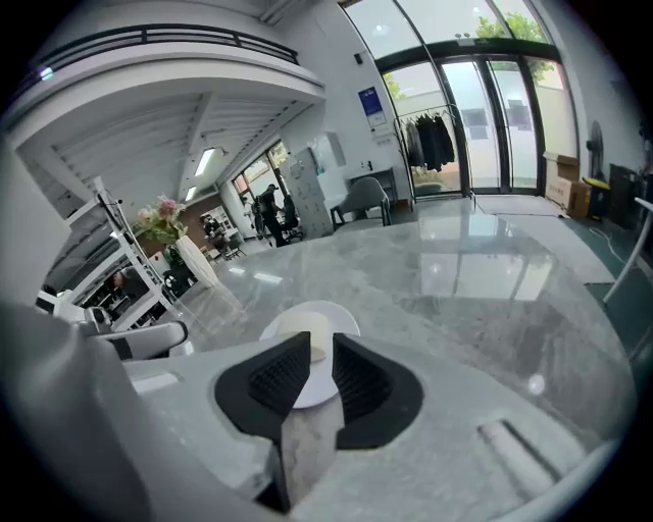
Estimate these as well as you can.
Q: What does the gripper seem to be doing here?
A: It seems to be reaching for or placing a pale, round item on a white plate.
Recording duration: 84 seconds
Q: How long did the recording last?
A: 84 seconds
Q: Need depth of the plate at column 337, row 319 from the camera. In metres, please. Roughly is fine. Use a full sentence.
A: In this image, the depth of the plate at column 337, row 319 is roughly 0.2 m.
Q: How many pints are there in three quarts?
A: Six pints
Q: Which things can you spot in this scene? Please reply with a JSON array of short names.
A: ["gripper", "marble table", "white plate", "vase of flowers", "chair", "clothes rack", "dark clothes", "glass doors", "cardboard boxes", "balcony railing", "ceiling lights"]
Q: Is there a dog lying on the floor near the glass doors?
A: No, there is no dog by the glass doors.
